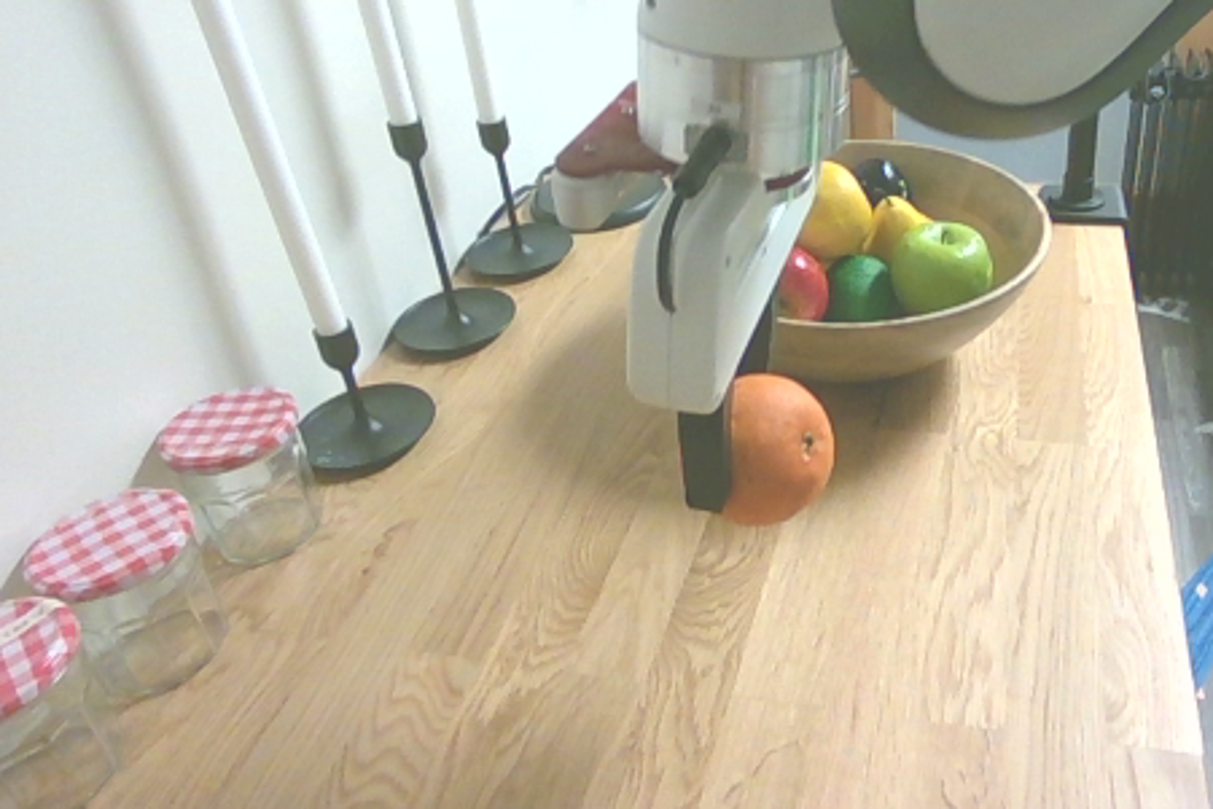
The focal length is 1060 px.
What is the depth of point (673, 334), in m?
0.391
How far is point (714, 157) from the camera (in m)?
0.394
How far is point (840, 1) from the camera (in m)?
0.320
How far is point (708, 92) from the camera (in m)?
0.401
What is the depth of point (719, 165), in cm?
41.0
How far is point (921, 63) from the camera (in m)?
0.304
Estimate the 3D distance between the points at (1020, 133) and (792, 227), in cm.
19.4
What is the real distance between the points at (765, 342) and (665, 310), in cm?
16.0
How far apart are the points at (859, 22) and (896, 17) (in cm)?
1.8
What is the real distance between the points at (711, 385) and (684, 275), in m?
0.046
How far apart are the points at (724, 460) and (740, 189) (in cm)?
14.7
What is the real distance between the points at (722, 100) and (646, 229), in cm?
5.9
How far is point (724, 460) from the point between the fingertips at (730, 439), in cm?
4.8
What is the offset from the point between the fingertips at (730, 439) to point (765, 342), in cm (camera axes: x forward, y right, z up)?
0.3, 1.8, 4.9
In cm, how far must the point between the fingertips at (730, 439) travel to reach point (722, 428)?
6.4
